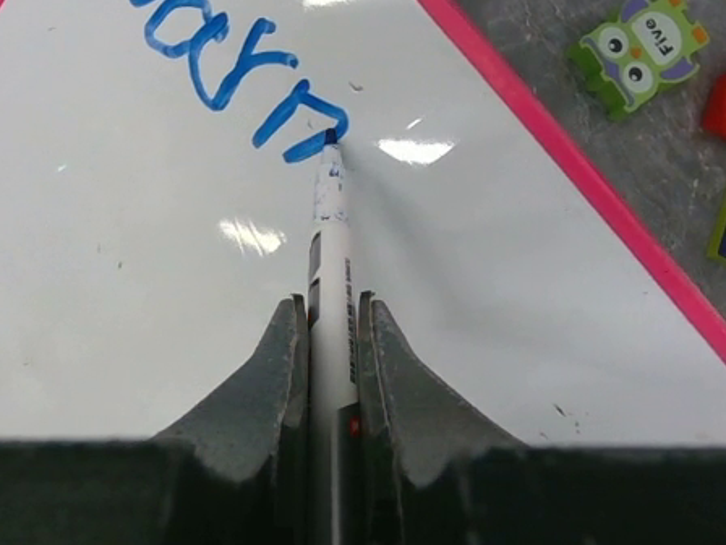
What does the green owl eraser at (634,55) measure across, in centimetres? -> 5 centimetres.
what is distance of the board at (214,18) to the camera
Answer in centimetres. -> 18 centimetres.
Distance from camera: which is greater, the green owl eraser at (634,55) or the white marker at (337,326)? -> The green owl eraser.
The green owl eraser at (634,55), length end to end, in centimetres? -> 7 centimetres.
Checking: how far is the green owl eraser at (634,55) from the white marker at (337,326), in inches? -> 13 inches.
